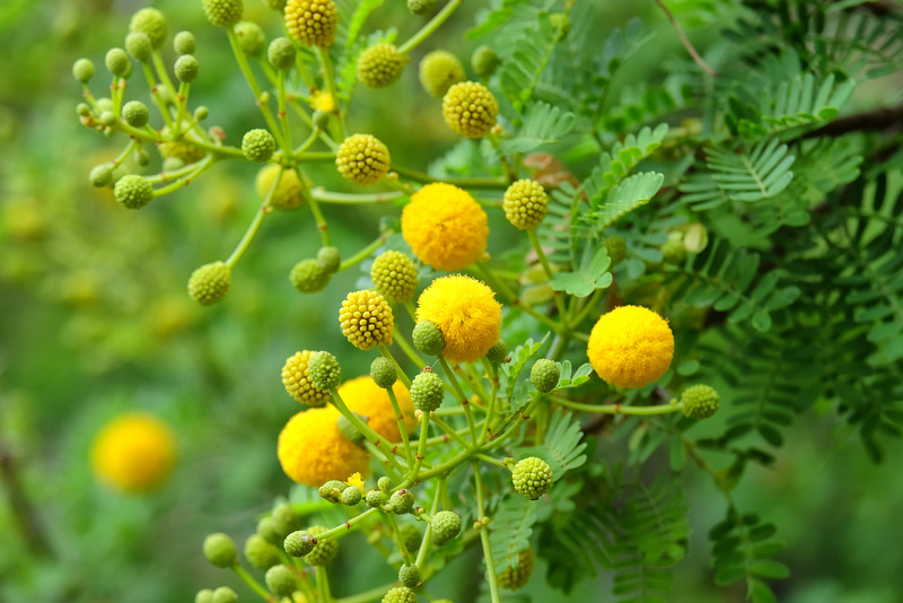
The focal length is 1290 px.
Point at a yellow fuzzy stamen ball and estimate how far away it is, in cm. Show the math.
Position in the image: (318, 448)
Endpoints: (282, 431), (366, 471)
Span in pixels = √((366 − 282)² + (471 − 431)²) = 93 px
Physical span ≈ 1.2 cm
Distance from the camera = focal length × physical span / span in pixels = 1290 × 1.2 / 93 = 16.6 cm
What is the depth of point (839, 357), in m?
0.199
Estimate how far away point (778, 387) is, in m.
0.204
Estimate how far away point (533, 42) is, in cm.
19.5
